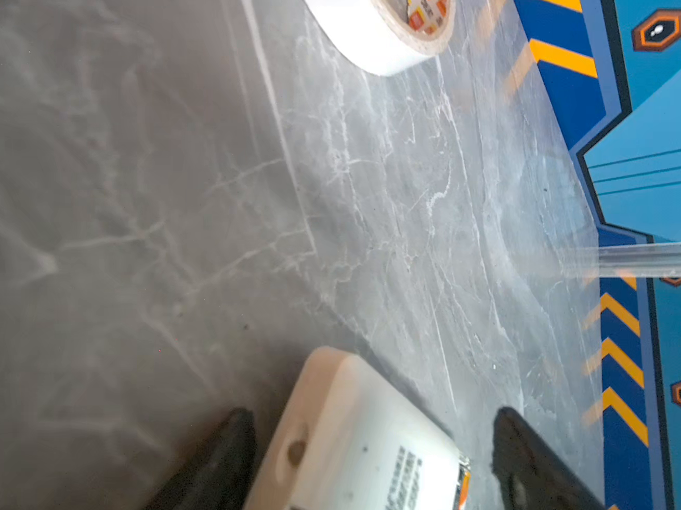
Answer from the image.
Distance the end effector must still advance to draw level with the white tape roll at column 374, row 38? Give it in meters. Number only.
0.091
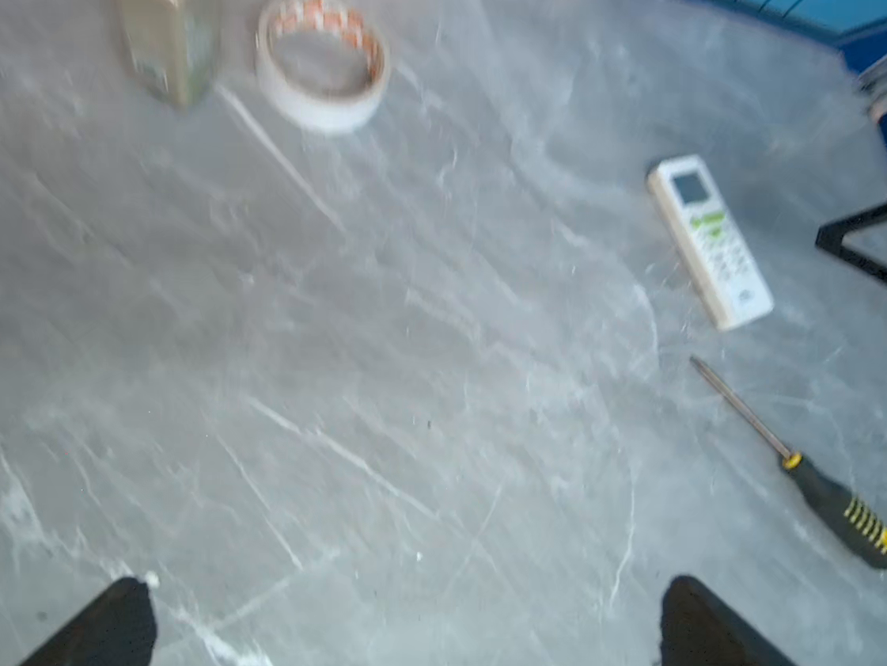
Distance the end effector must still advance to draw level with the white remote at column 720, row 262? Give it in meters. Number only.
0.341
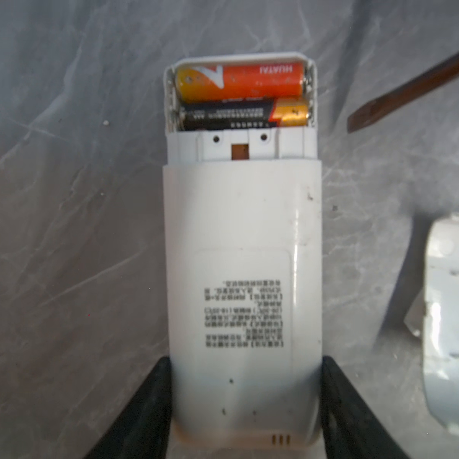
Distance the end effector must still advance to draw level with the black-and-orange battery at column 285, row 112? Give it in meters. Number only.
0.031
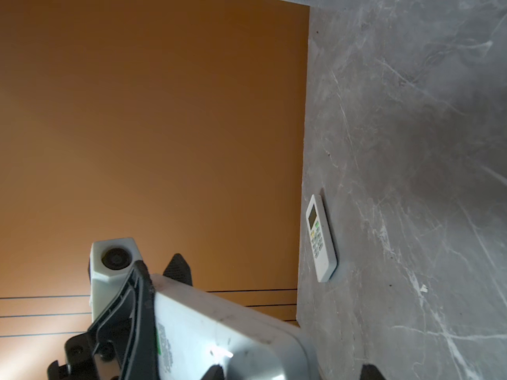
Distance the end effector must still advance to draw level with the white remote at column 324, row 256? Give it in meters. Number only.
0.263
